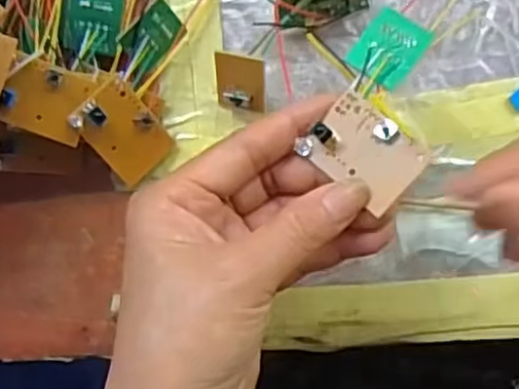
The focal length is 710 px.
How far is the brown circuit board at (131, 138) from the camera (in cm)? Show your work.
Edge pixels: (88, 96), (154, 169)
True size ≈ 4.5 cm
Size in pixels = √((154 - 88)² + (169 - 96)²) = 98 px
Distance from the camera = focal length · true size / size in pixels = 710 · 4.5 / 98 = 32.6 cm
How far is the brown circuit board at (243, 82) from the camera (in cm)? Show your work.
Edge pixels: (239, 54), (239, 108)
True size ≈ 2.4 cm
Size in pixels = 108 - 54 = 54 px
Distance from the camera = focal length · true size / size in pixels = 710 · 2.4 / 54 = 31.6 cm
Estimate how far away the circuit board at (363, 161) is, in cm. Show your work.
Edge pixels: (321, 119), (406, 189)
True size ≈ 4.1 cm
Size in pixels = √((406 - 321)² + (189 - 119)²) = 110 px
Distance from the camera = focal length · true size / size in pixels = 710 · 4.1 / 110 = 26.5 cm
